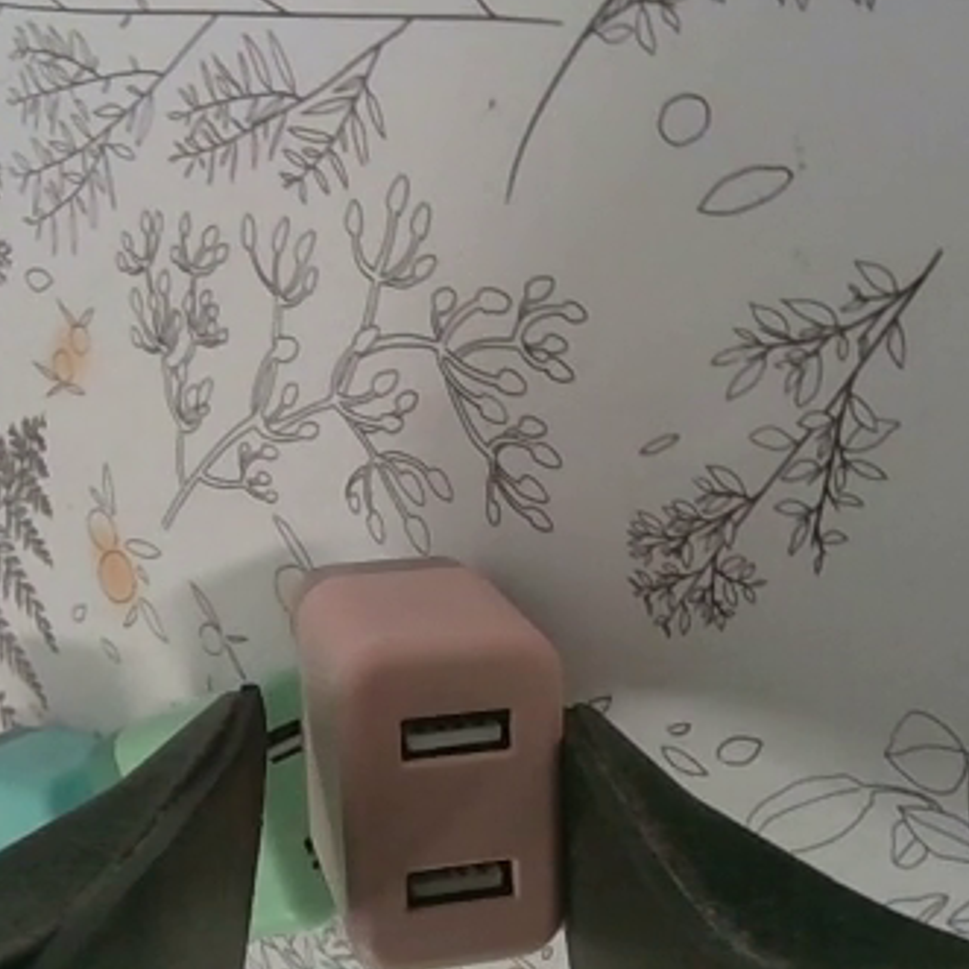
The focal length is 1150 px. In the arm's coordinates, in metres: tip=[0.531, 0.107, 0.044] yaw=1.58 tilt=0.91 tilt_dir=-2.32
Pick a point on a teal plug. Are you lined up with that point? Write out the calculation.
Teal plug: at (291, 903)
Going straight down, the gripper lands at: (405, 722)
Offset right in the image ≈ -0.026 m
Offset up in the image ≈ -0.040 m
Image right, in the arm's axes = (cos(yaw), sin(yaw)) = (cos(1.58), sin(1.58)) = (-0.009, 1.000)
Image up, in the arm's axes = (-sin(yaw), cos(yaw)) = (-1.000, -0.009)
Move = offset right × image right + offset up × image up = -0.026 × (-0.009, 1.000) + (-0.040) × (-1.000, -0.009) = (0.040, -0.026) m
New position = tip + move = (0.531, 0.107) + (0.040, -0.026) = (0.571, 0.081) m
Length of the move = √(0.040² + (-0.026)²) = 0.048 m
Lined up (within 0.02 m)? 0.048 ≥ 0.02, so no
